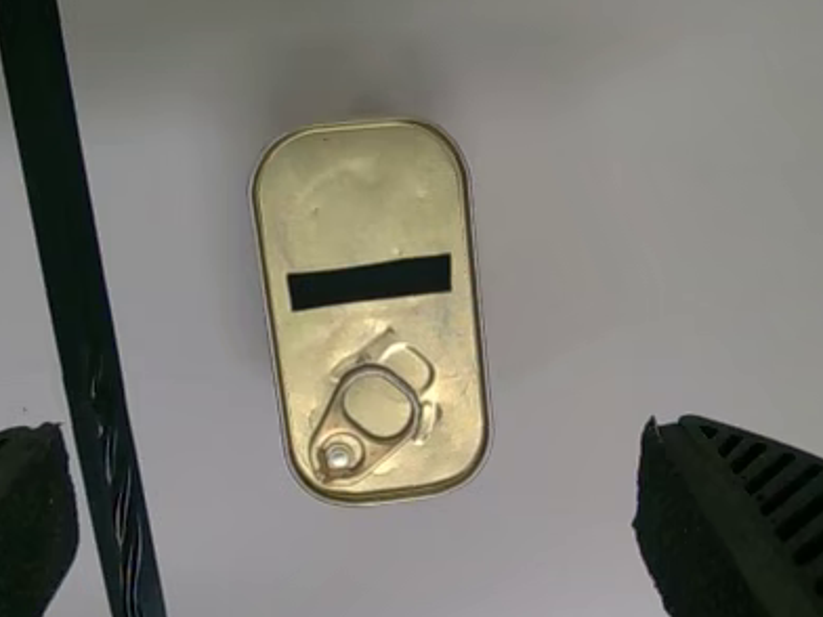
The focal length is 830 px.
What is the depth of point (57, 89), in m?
0.24
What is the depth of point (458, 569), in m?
0.28
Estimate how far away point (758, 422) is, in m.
0.28
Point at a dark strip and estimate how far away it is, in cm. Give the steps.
Location: (416, 275)
Endpoints: (291, 292), (449, 272)
Size in the image = sqrt((449 - 291)^2 + (292 - 272)^2) = 159 px
True size: about 4.2 cm
Distance = focal length * true size / size in the image = 830 * 4.2 / 159 = 21.9 cm
